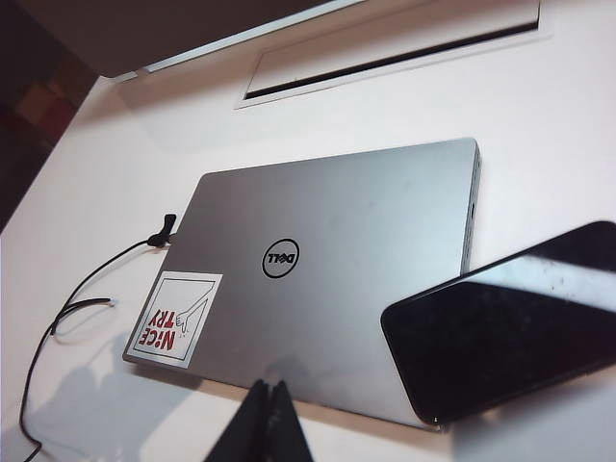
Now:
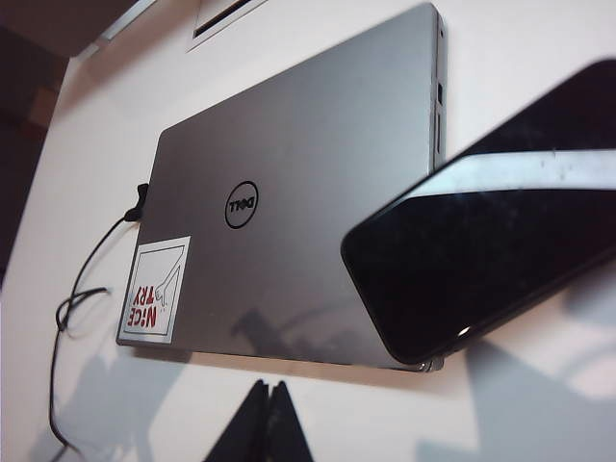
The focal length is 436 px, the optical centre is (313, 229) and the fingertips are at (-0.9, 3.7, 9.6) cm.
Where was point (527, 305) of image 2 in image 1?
[530, 394]
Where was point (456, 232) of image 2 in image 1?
[481, 325]
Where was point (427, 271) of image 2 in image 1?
[454, 352]
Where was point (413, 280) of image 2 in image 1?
[442, 357]
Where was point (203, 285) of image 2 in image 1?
[230, 321]
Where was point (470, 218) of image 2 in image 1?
[493, 316]
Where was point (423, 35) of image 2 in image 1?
[466, 164]
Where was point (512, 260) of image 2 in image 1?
[523, 356]
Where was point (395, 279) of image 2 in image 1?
[426, 353]
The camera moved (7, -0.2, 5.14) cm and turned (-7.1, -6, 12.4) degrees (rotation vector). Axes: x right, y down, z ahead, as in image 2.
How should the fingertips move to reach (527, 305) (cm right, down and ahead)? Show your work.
In image 1: (530, 394)
Lens distortion: small
Corrected for the turn = (530, 394) rotated by (7.1, 6, -12.4) degrees = (608, 287)
Disparity in x = 608 - 527 = 81 px
Pixels from centre = 608 - 313 = 295 px
Depth = (focal length · move right - pixels from centre · move ahead) / disparity = (436 · 7 - 295 · 5.14) / 81 = (3052 - 1516.3) / 81 = 1535.7 / 81 = 19.0 cm
Right of the camera = (x - centre x) · depth / focal length = (527 - 313) · 19.0 / 436 = 9.3 cm
Down from the camera = (y - centre y) · depth / focal length = (305 - 229) · 19.0 / 436 = 3.3 cm
Offset = (right, down, depth) - fingertips = (9.3, 3.3, 19.0) - (-0.9, 3.7, 9.6) = (10.2, -0.4, 9.4) cm
Would closing now pinch that exact spot? no
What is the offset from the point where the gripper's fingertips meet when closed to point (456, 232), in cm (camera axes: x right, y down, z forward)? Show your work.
In image 1: (481, 325)
Lens distortion: small
Corrected for the turn = (481, 325) rotated by (7.1, 6, -12.4) degrees = (544, 229)
Disparity in x = 544 - 456 = 88 px
Pixels from centre = 544 - 313 = 231 px
Depth = (focal length · move right - pixels from centre · move ahead) / disparity = (436 · 7 - 231 · 5.14) / 88 = (3052 - 1187.34) / 88 = 1864.66 / 88 = 21.2 cm
Right of the camera = (x - centre x) · depth / focal length = (456 - 313) · 21.2 / 436 = 7.0 cm
Down from the camera = (y - centre y) · depth / focal length = (232 - 229) · 21.2 / 436 = 0.1 cm
Offset = (right, down, depth) - fingertips = (7.0, 0.1, 21.2) - (-0.9, 3.7, 9.6) = (7.9, -3.6, 11.6) cm
Would closing now pinch that exact spot? no
